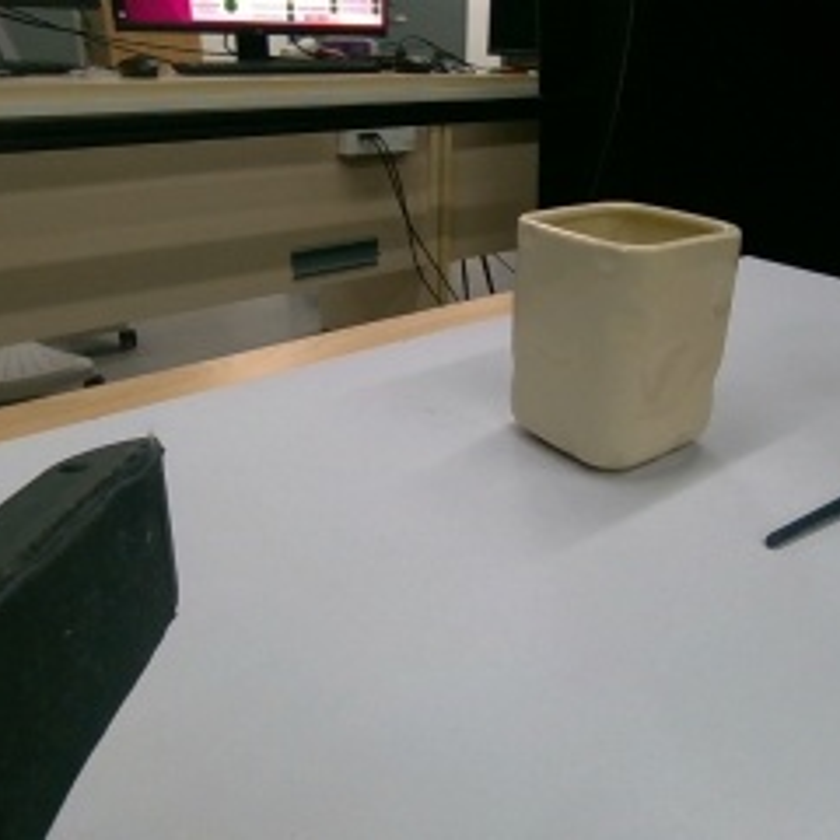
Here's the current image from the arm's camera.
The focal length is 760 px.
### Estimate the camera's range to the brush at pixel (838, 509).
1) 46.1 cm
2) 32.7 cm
2

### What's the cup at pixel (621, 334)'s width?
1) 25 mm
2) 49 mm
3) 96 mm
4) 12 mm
3

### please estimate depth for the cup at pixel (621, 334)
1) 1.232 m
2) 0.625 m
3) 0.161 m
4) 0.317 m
4

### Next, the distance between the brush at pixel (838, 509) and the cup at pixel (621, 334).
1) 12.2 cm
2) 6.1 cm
1

